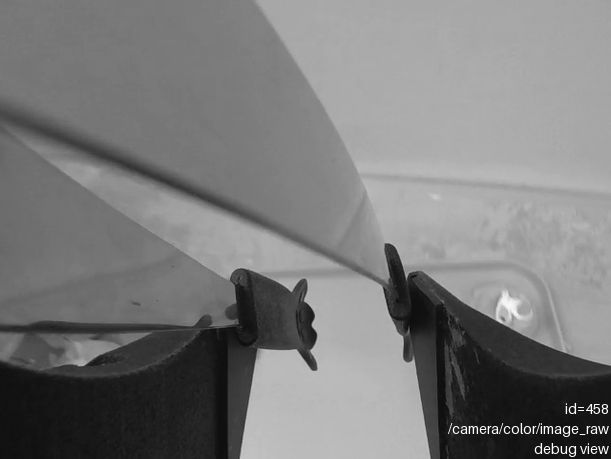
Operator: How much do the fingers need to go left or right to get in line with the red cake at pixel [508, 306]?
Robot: Right: 13.2 cm.
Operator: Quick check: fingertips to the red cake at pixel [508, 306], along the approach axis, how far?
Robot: Roughly 7.5 cm.
